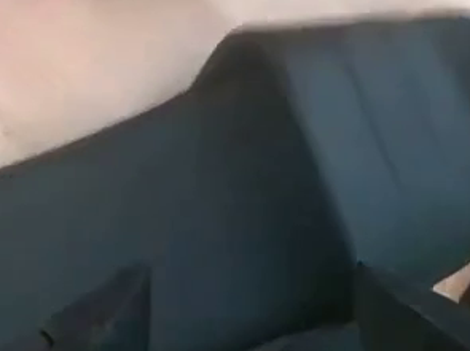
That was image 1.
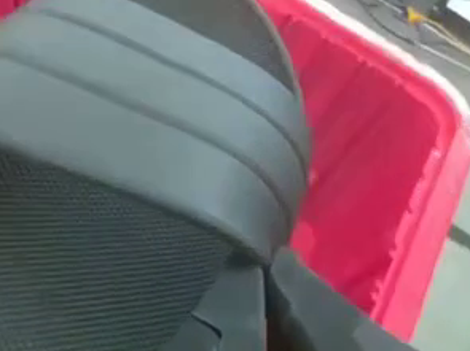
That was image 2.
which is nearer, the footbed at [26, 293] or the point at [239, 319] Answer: the point at [239, 319]
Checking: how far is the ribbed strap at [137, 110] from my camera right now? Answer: 0.136 m
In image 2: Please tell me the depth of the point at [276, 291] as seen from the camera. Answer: 0.084 m
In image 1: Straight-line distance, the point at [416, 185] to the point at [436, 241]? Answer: 0.022 m
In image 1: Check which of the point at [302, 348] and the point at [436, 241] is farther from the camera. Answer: the point at [302, 348]
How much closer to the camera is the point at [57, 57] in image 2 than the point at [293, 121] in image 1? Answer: 0.025 m
